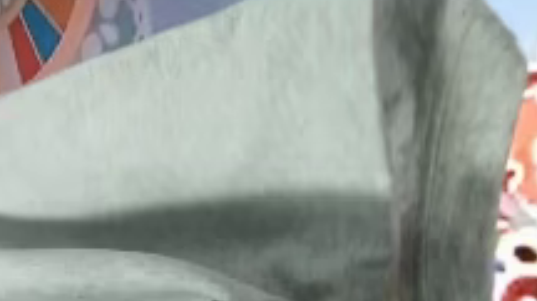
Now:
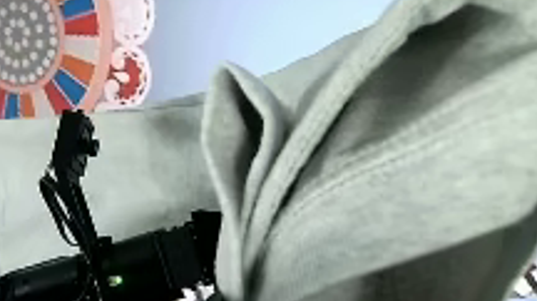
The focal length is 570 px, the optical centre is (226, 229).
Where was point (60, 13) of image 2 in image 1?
out of view
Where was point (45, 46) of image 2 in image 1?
out of view
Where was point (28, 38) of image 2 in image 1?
out of view
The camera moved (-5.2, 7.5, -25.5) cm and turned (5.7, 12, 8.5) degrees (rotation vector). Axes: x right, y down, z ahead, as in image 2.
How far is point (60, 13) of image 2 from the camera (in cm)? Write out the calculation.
Match in image 1: out of view, so can't triangulate
Estimated depth ≈ 56.8 cm
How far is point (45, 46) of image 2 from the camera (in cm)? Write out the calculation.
Match in image 1: out of view, so can't triangulate
Estimated depth ≈ 57.9 cm
